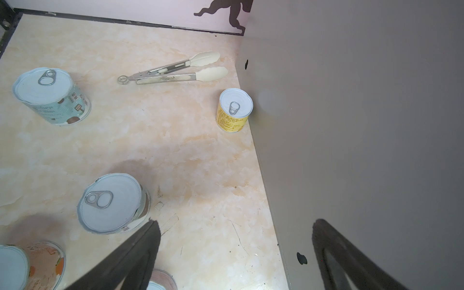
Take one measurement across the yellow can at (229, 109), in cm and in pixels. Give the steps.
Real size ~ 6.9 cm
Opposite edges: (218, 107), (250, 113)
Apparent size = sqrt((250 - 218)**2 + (113 - 107)**2) = 33 px
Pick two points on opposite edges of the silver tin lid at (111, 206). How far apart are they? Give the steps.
Real size ~ 7.2 cm
Opposite edges: (94, 183), (126, 224)
Apparent size = sqrt((126 - 94)**2 + (224 - 183)**2) = 52 px
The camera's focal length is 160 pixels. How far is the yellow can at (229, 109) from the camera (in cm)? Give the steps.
Distance = focal length * real size / apparent size = 160 * 6.9 / 33 = 33.5 cm
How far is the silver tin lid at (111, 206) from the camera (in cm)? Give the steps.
Distance = focal length * real size / apparent size = 160 * 7.2 / 52 = 22.2 cm
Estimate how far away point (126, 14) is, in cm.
47.3
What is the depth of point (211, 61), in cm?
46.2
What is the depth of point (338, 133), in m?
0.173
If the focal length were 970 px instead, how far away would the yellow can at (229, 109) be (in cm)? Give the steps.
Distance = focal length * real size / apparent size = 970 * 6.9 / 33 = 202.8 cm
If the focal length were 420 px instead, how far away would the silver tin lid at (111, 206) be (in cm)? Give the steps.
Distance = focal length * real size / apparent size = 420 * 7.2 / 52 = 58.2 cm
